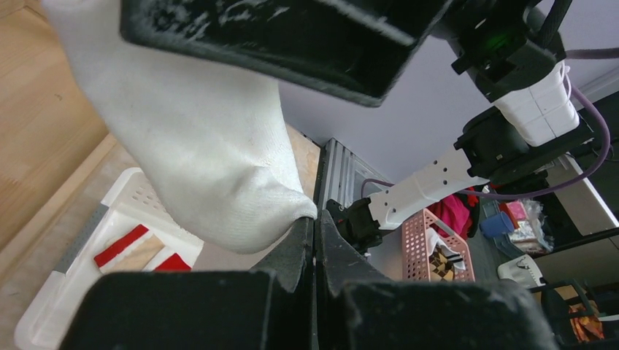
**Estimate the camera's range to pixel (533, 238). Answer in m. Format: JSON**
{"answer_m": 3.558}

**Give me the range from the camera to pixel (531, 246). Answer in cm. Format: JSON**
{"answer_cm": 360.8}

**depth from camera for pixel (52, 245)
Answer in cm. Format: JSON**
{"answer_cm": 36.9}

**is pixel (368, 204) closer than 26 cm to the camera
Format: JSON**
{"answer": false}

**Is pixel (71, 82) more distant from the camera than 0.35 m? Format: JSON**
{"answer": true}

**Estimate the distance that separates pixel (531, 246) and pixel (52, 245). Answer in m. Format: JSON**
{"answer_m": 4.358}

